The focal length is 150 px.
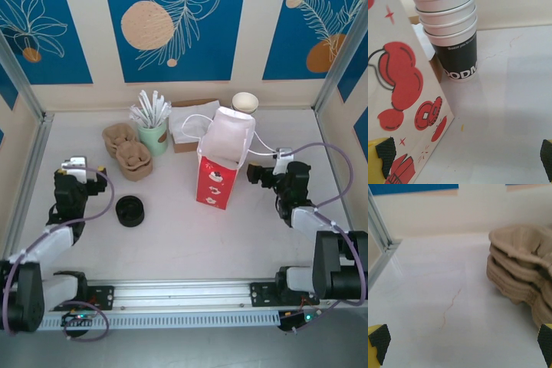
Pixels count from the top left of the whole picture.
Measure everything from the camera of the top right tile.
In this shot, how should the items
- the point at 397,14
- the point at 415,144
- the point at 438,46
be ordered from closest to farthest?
the point at 397,14 → the point at 415,144 → the point at 438,46

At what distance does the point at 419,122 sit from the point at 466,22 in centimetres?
14.9

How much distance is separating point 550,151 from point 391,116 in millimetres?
128

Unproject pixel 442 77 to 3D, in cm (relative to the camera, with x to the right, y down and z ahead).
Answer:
(-3.7, -2.9, 31.5)

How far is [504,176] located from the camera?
18.2 centimetres

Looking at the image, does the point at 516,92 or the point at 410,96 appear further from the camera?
the point at 516,92

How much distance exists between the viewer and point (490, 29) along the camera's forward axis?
1.429 feet

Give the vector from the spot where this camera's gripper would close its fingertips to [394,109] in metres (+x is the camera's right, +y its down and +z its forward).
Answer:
(-0.066, -0.017, 0.047)

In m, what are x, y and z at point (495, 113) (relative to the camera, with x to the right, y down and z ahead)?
(0.058, 0.034, 0.241)

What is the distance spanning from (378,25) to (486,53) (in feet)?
0.87

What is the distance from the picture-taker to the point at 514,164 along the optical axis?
18.8 cm

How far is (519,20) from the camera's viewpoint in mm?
404

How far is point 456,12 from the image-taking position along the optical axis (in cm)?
19.5

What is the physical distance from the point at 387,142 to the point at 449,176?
0.449 feet

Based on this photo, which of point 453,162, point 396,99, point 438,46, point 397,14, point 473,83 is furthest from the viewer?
point 473,83

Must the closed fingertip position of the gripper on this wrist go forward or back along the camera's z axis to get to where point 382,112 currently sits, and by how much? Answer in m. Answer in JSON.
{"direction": "forward", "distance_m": 0.038}

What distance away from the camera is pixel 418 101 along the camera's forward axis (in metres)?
0.17

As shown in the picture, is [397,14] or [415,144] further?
[415,144]

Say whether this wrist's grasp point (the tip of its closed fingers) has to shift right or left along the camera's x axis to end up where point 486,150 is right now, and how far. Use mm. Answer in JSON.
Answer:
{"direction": "right", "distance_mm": 33}

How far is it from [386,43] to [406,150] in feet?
0.37

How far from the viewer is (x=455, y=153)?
212mm

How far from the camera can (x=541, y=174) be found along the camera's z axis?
0.17 m

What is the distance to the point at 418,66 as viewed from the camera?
0.15 meters

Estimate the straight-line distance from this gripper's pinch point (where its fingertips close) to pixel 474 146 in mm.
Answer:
128

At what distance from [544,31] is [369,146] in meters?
0.42

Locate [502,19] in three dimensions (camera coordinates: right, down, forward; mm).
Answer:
(117, -200, 411)

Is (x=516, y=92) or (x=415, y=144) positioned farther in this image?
(x=516, y=92)
